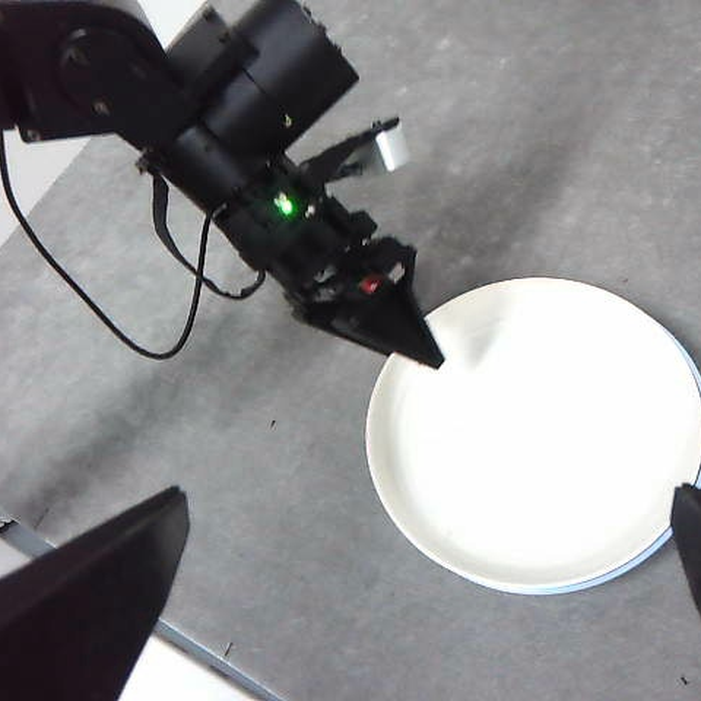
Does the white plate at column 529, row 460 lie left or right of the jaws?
Right
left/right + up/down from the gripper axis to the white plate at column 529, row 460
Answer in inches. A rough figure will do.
2 inches to the right, 6 inches down
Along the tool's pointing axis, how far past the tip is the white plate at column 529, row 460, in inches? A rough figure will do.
10 inches
